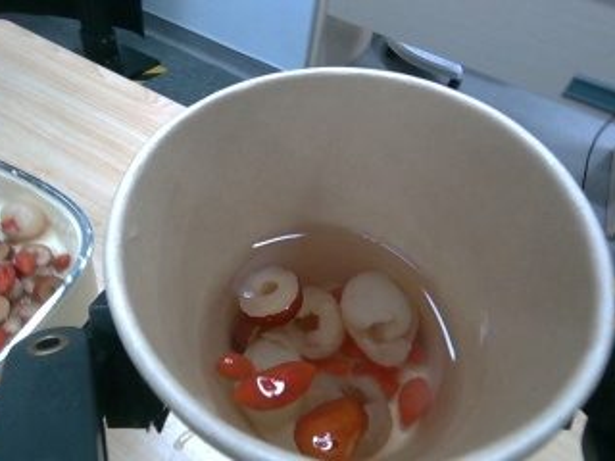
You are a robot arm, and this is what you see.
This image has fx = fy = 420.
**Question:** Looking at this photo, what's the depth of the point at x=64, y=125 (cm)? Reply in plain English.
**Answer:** The range from the camera to the point at x=64, y=125 is 42.8 centimeters.

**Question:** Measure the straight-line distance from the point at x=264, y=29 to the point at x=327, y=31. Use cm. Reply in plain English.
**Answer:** The distance of the point at x=264, y=29 from the point at x=327, y=31 is about 23.9 centimeters.

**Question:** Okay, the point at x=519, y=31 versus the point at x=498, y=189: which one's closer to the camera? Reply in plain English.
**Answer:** In this photo, of the point at x=519, y=31 and the point at x=498, y=189, the one closer to the camera is the point at x=498, y=189.

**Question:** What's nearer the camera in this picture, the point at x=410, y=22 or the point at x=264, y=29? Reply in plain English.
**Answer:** In this photo, of the point at x=410, y=22 and the point at x=264, y=29, the one closer to the camera is the point at x=410, y=22.

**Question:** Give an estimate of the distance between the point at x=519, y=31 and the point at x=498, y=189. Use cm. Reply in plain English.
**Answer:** Going straight from the point at x=519, y=31 to the point at x=498, y=189 covers 132.6 centimeters.

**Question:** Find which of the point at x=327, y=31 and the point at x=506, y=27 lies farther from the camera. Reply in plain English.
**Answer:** For the point at x=327, y=31 versus the point at x=506, y=27, the deeper object is the point at x=327, y=31.

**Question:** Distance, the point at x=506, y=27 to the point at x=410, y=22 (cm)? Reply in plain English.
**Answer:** The direct distance between the point at x=506, y=27 and the point at x=410, y=22 works out to 27.8 centimeters.

